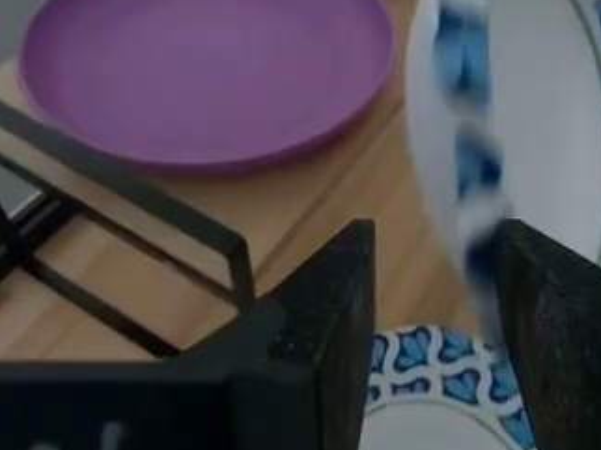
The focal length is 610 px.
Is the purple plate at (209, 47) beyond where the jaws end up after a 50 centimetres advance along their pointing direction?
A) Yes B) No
B)
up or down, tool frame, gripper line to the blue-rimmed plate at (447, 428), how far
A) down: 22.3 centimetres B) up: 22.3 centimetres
A)
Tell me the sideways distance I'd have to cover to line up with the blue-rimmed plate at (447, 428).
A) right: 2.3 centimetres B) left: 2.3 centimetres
A)
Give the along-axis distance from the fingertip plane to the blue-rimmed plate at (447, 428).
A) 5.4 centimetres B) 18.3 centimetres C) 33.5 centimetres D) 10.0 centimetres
B)
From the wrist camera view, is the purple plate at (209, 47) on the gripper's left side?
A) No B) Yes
B)
